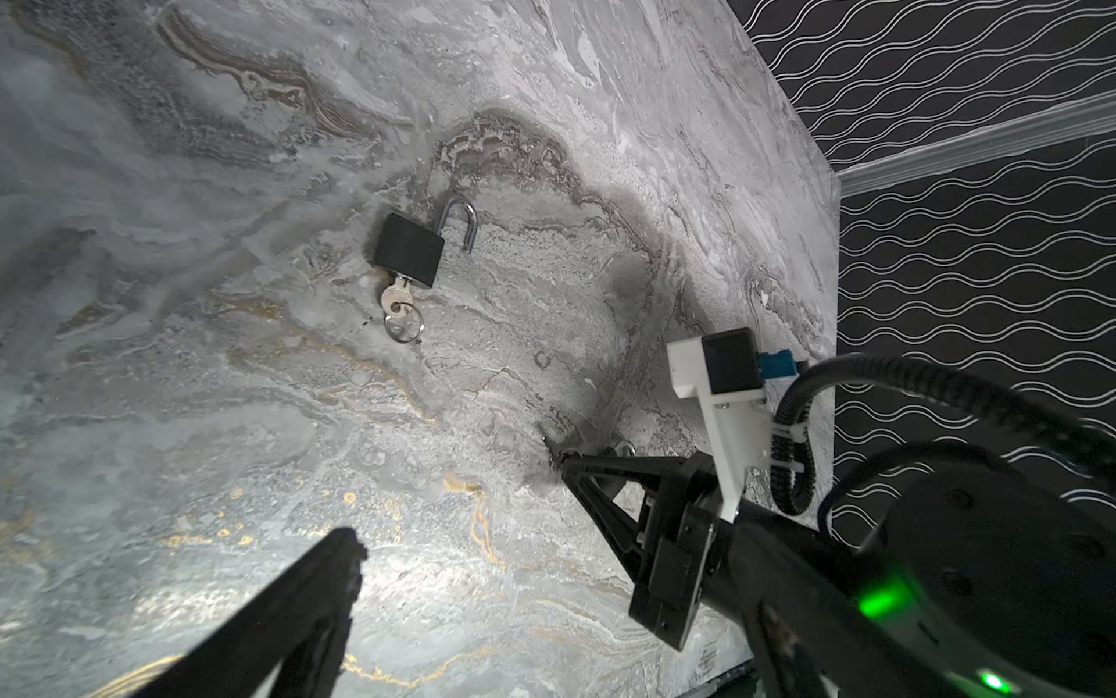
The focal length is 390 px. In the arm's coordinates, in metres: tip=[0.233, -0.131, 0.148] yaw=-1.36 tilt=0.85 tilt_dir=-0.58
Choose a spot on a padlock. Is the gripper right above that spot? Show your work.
Padlock: pixel (408, 250)
Going straight down, the gripper lands at: (374, 453)
Error right in the image ≈ 0.011 m
Error up in the image ≈ 0.099 m
Image right, in the arm's axes = (cos(yaw), sin(yaw)) = (cos(-1.36), sin(-1.36)) = (0.209, -0.978)
Image up, in the arm's axes = (-sin(yaw), cos(yaw)) = (0.978, 0.209)
Move = error right × image right + error up × image up = 0.011 × (0.209, -0.978) + 0.099 × (0.978, 0.209) = (0.099, 0.010) m
New position = tip + move = (0.233, -0.131) + (0.099, 0.010) = (0.332, -0.121) m
Distance to move = √(0.099² + 0.010²) = 0.100 m
Lined up (within 0.02 m)? 0.100 ≥ 0.02, so no
